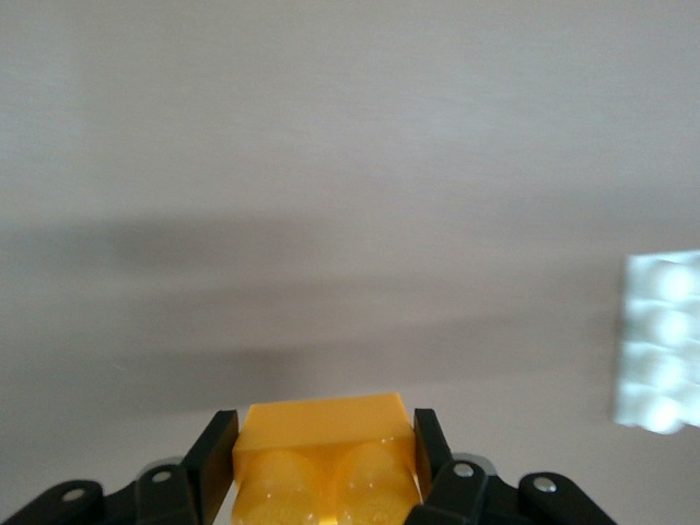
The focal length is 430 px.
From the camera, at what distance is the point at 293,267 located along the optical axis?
0.257 meters

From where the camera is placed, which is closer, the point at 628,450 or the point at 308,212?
the point at 308,212

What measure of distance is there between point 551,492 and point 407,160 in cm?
19.3

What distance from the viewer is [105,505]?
4.19 inches

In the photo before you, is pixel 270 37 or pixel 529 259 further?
pixel 529 259

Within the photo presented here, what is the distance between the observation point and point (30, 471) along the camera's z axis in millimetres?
263

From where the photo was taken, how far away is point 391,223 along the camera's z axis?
259 mm

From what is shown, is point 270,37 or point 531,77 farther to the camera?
point 531,77

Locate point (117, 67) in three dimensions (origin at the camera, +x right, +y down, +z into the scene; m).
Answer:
(-0.125, -0.106, 0.222)

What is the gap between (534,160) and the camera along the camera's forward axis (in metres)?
0.262

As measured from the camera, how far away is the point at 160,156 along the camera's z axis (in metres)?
0.234

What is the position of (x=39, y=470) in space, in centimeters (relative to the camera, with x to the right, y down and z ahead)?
(-19.7, 12.8, 26.4)

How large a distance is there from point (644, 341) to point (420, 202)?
0.611 feet

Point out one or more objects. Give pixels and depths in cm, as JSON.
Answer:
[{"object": "yellow block", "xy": [324, 439], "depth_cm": 14.9}]

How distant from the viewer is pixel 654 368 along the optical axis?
0.285m

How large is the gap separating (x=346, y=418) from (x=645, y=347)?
0.242 meters

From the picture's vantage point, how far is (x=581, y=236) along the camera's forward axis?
27.8cm

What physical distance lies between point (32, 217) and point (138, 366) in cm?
10.3
